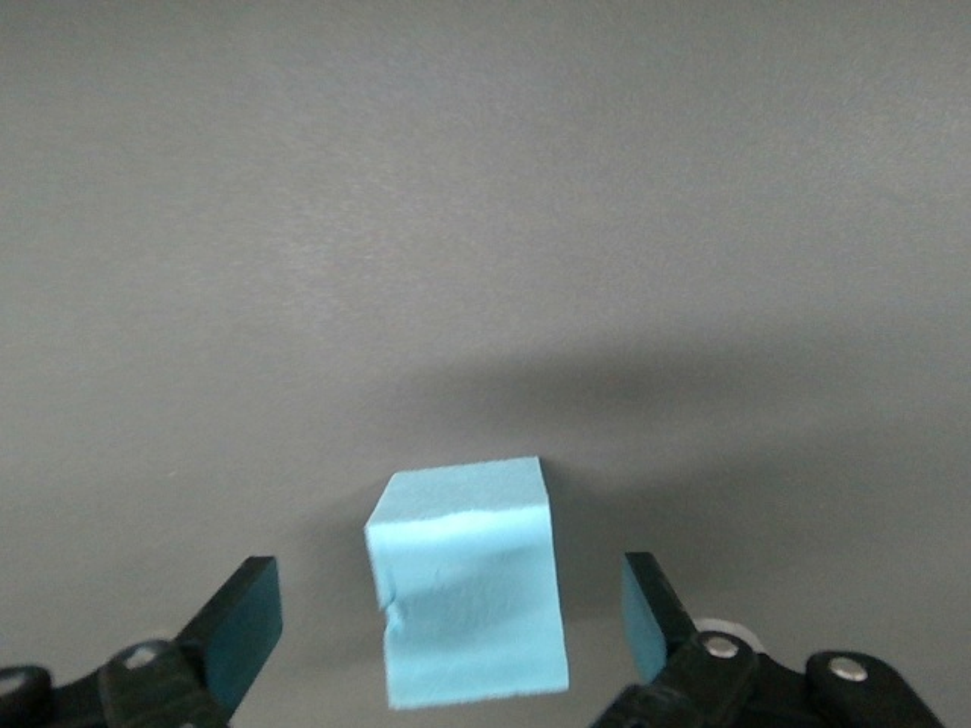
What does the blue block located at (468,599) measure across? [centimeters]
Around 5.3 cm across.
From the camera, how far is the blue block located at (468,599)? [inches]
The blue block located at (468,599) sits about 6.8 in away.
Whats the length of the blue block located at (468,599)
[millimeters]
It's about 81 mm long.
